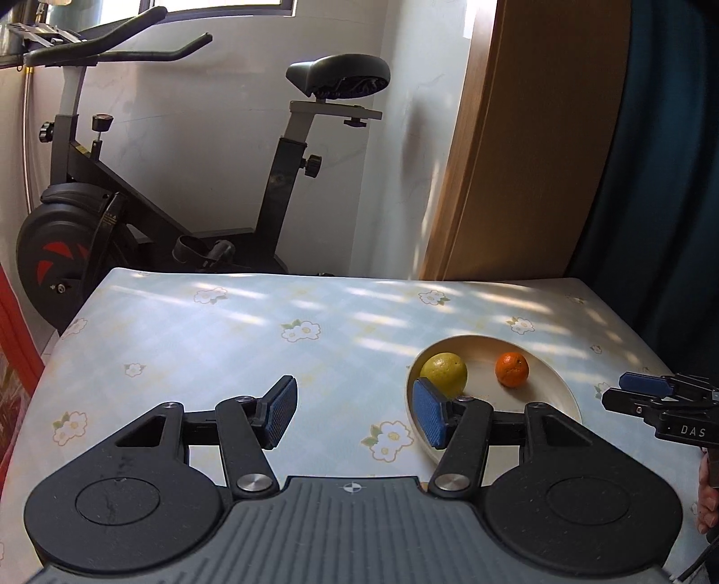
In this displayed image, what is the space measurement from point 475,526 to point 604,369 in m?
0.483

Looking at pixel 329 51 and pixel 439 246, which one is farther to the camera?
pixel 329 51

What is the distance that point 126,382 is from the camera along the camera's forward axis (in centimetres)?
27.9

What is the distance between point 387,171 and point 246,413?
0.812 meters

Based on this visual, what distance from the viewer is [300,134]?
0.662 metres

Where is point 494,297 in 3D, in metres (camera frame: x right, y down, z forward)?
(0.221, -0.012, 0.501)

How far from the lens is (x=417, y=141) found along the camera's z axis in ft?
2.049

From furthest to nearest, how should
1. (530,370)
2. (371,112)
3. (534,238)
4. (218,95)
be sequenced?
(218,95), (371,112), (534,238), (530,370)

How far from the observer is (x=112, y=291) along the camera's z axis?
392 mm

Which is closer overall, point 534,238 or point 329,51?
point 534,238

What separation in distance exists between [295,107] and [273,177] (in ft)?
0.549

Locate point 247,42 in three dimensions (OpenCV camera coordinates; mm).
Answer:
(-303, -738, 696)

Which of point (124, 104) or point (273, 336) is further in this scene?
point (124, 104)

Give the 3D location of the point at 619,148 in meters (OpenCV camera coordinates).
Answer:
(0.512, -0.303, 0.445)

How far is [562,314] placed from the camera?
0.487 meters

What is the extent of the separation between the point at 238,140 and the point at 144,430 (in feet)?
3.258

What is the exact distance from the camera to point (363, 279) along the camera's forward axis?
511 mm

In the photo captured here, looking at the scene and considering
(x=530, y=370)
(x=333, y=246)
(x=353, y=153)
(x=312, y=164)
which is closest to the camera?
(x=530, y=370)

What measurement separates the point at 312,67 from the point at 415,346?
19.98 inches

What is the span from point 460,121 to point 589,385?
0.423 meters

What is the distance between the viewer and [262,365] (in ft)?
1.091

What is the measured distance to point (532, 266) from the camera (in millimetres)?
589

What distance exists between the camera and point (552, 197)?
49.9 cm
